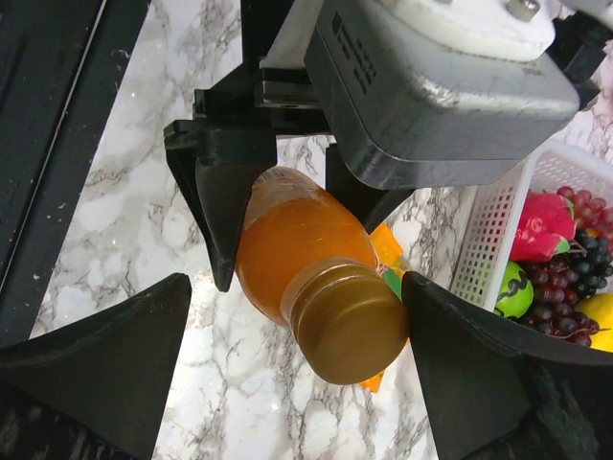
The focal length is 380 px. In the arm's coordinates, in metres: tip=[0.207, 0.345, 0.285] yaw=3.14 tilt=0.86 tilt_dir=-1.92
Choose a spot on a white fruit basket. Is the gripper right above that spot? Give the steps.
White fruit basket: pixel (556, 165)
Where the gripper would land: (293, 281)
Gap right in the image ≈ 0.398 m
Gap up in the image ≈ 0.071 m
Image right, in the arm's axes = (cos(yaw), sin(yaw)) = (cos(3.14), sin(3.14)) = (-1.000, 0.002)
Image up, in the arm's axes = (-sin(yaw), cos(yaw)) = (-0.002, -1.000)
Move = gap right × image right + gap up × image up = 0.398 × (-1.000, 0.002) + 0.071 × (-0.002, -1.000) = (-0.398, -0.070) m
Target = tip + move = (0.207, 0.345) + (-0.398, -0.070) = (-0.191, 0.275) m
Length of the move = √((-0.398)² + (-0.070)²) = 0.404 m
Lined up (within 0.02 m)? 0.404 ≥ 0.02, so no
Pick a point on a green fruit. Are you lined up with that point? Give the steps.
Green fruit: pixel (515, 294)
Where the gripper would land: (293, 281)
Gap right in the image ≈ 0.336 m
Gap up in the image ≈ -0.081 m
Image right, in the arm's axes = (cos(yaw), sin(yaw)) = (cos(3.14), sin(3.14)) = (-1.000, 0.002)
Image up, in the arm's axes = (-sin(yaw), cos(yaw)) = (-0.002, -1.000)
Move = gap right × image right + gap up × image up = 0.336 × (-1.000, 0.002) + (-0.081) × (-0.002, -1.000) = (-0.336, 0.082) m
Target = tip + move = (0.207, 0.345) + (-0.336, 0.082) = (-0.129, 0.427) m
Length of the move = √((-0.336)² + 0.082²) = 0.346 m
Lined up (within 0.02 m)? 0.346 ≥ 0.02, so no
